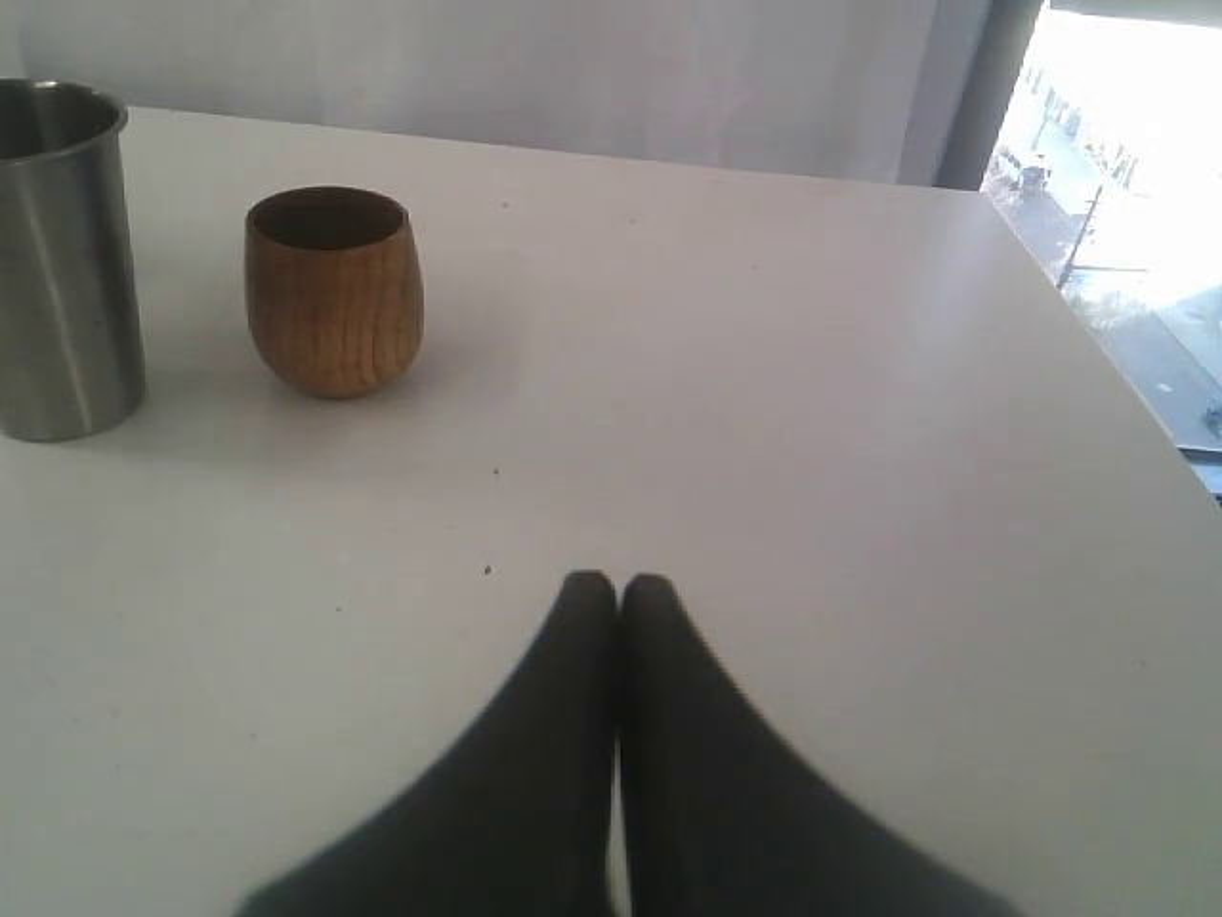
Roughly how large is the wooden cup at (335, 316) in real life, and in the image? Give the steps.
True span ≈ 10.5 cm
Endpoints: (335, 188), (335, 398)
Apparent span = 398 − 188 = 210 px
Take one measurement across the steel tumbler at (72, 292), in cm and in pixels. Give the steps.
True span ≈ 14.6 cm
Endpoints: (72, 85), (72, 438)
Apparent span = 438 − 85 = 353 px
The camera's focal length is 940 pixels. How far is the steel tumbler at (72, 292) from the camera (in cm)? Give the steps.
Depth = focal length × true span ÷ apparent span = 940 × 14.6 ÷ 353 = 38.9 cm
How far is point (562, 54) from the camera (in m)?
0.74
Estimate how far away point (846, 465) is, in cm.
44.8
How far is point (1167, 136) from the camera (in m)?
1.88
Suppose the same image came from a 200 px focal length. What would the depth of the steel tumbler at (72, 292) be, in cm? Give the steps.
Depth = focal length × true span ÷ apparent span = 200 × 14.6 ÷ 353 = 8.3 cm
